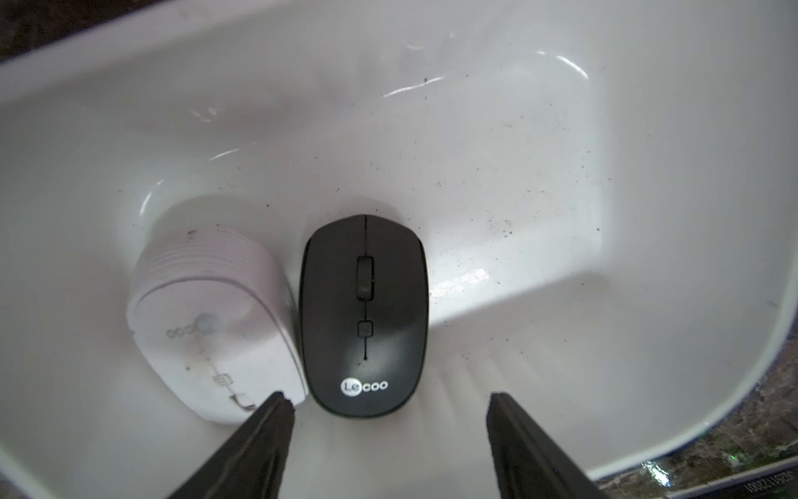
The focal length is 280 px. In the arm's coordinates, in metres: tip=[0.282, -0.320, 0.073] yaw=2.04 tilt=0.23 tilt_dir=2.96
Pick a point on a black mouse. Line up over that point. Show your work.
Black mouse: at (364, 295)
Where the gripper would land: (381, 357)
Offset right in the picture ≈ -0.006 m
Offset up in the picture ≈ 0.026 m
Picture right, in the arm's axes = (cos(yaw), sin(yaw)) = (cos(2.04), sin(2.04)) = (-0.452, 0.892)
Picture up, in the arm's axes = (-sin(yaw), cos(yaw)) = (-0.892, -0.452)
Move = offset right × picture right + offset up × picture up = -0.006 × (-0.452, 0.892) + 0.026 × (-0.892, -0.452) = (-0.020, -0.017) m
New position = tip + move = (0.282, -0.320) + (-0.020, -0.017) = (0.262, -0.337) m
Length of the move = √((-0.020)² + (-0.017)²) = 0.026 m
Already lined up (within 0.02 m)? 0.026 ≥ 0.02, so no
